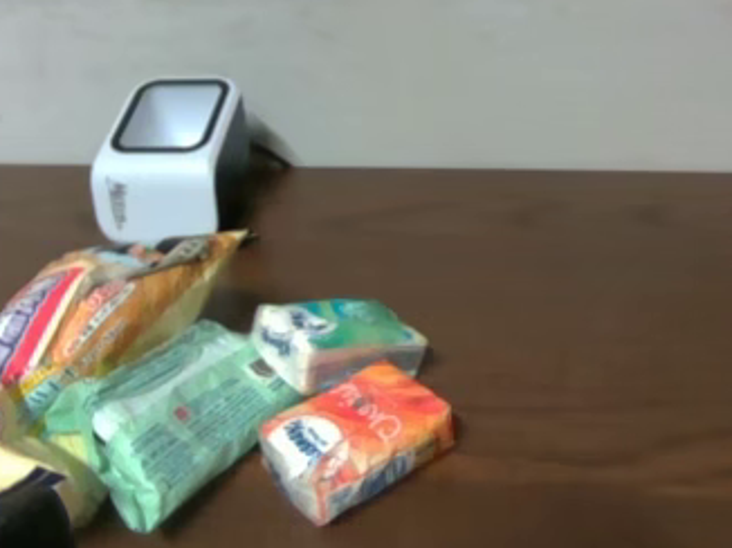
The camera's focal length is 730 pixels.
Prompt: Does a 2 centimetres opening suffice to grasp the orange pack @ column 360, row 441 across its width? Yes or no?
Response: no

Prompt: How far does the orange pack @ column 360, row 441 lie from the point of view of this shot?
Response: 29.9 centimetres

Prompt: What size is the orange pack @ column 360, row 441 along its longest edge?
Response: 7.6 centimetres

